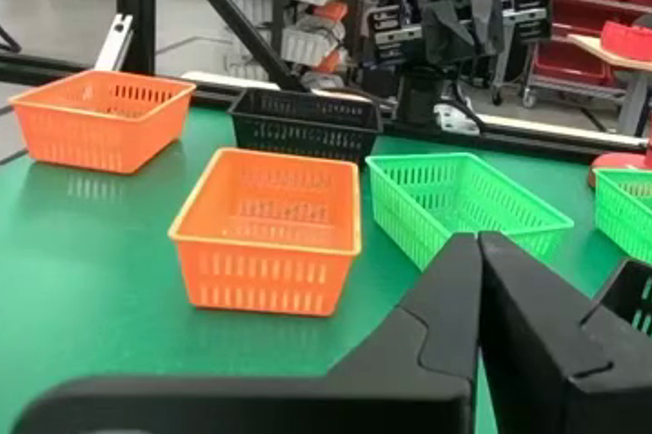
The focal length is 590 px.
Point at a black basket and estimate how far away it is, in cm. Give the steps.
Position in the image: (287, 122)
Edges: (230, 115), (376, 134)
Size in the image = √((376 − 230)² + (134 − 115)²) = 147 px
True size ≈ 13.8 cm
Depth = focal length × true size ÷ size in the image = 590 × 13.8 ÷ 147 = 55.4 cm
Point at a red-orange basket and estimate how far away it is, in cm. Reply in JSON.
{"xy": [100, 120], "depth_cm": 47.4}
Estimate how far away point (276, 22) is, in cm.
249.6
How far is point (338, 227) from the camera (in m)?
0.459
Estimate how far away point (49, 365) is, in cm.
29.3
